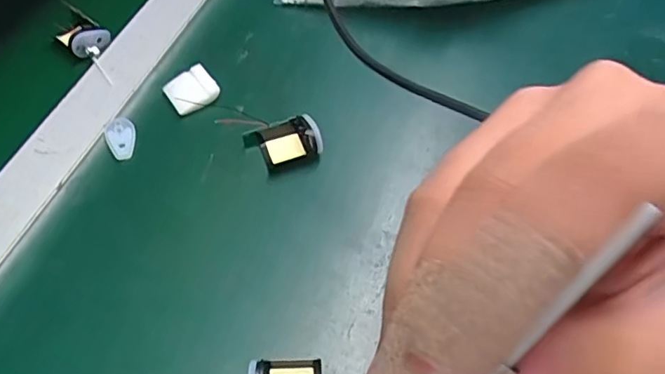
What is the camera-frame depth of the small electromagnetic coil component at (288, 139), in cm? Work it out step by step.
Edges: (245, 147), (316, 123)
Actual size across the line of sight ≈ 5.5 cm
Size in the image = √((316 - 245)² + (147 - 123)²) = 75 px
Focal length ≈ 540 px
Distance = focal length × actual size / size in the image = 540 × 5.5 / 75 = 39.6 cm
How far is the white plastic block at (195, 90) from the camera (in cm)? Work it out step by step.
Edges: (171, 105), (213, 78)
Actual size across the line of sight ≈ 3.9 cm
Size in the image = √((213 - 171)² + (105 - 78)²) = 50 px
Distance = focal length × actual size / size in the image = 540 × 3.9 / 50 = 42.1 cm
